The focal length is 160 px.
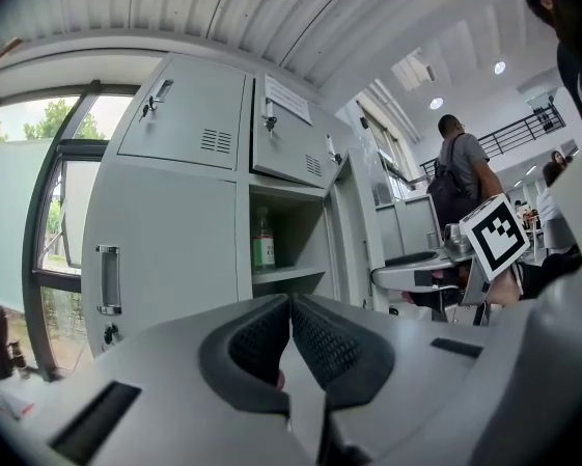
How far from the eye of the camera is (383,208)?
0.615 metres

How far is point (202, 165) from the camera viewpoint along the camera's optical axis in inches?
11.36

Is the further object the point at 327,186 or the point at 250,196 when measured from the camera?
the point at 327,186

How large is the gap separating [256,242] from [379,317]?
1.342 ft

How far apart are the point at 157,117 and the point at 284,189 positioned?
1.185ft

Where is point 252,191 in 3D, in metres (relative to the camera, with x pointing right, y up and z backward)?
(-0.094, 0.100, -0.366)

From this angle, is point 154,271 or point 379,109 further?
point 379,109

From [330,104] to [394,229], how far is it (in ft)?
5.065

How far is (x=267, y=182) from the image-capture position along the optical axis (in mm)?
370

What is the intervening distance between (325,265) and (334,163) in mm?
375

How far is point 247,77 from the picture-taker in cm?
39.0

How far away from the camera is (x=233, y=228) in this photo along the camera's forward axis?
12.12 inches

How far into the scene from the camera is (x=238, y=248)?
1.006ft

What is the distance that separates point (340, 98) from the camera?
1.242 meters

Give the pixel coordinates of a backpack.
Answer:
[444,191]

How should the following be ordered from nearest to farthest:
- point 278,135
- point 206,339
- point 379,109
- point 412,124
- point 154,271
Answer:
1. point 206,339
2. point 154,271
3. point 278,135
4. point 379,109
5. point 412,124

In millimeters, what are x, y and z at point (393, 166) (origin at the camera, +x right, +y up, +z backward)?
(2510, 1570, -3209)

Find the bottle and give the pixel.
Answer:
(262, 245)

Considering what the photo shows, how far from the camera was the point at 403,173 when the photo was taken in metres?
3.628
